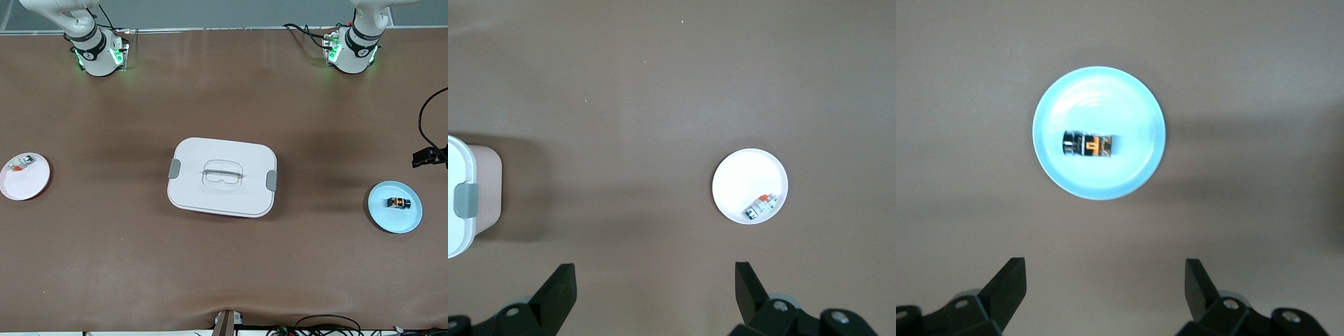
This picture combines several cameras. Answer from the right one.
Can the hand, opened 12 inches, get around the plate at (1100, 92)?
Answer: Yes.
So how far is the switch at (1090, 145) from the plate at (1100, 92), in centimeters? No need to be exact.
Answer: I'd say 8 centimeters.
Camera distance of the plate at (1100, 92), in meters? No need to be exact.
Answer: It's about 0.38 meters away.
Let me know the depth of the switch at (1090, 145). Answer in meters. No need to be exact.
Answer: Estimated at 0.36 meters.
